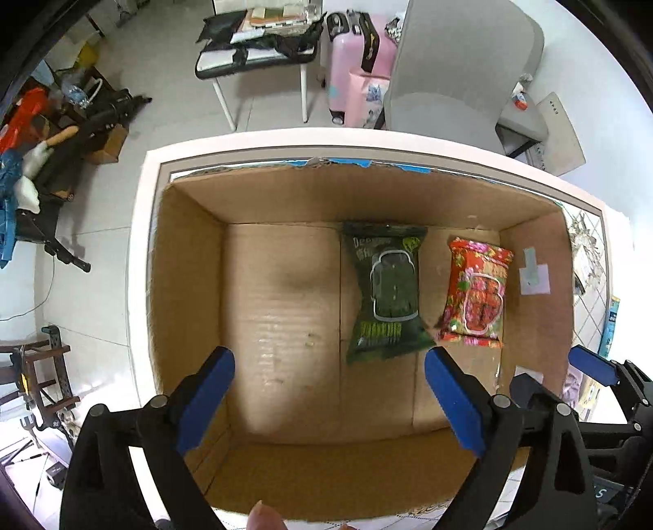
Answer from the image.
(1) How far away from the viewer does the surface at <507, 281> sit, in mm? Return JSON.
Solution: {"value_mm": 242}
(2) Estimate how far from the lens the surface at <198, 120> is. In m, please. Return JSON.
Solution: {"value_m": 0.976}
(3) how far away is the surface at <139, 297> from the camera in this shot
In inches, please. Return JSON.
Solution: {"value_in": 9.4}
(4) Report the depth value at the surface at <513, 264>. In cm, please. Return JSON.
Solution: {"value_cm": 23.1}
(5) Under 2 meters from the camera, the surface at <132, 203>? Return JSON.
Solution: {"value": true}
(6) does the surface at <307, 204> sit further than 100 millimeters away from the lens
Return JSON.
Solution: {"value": true}
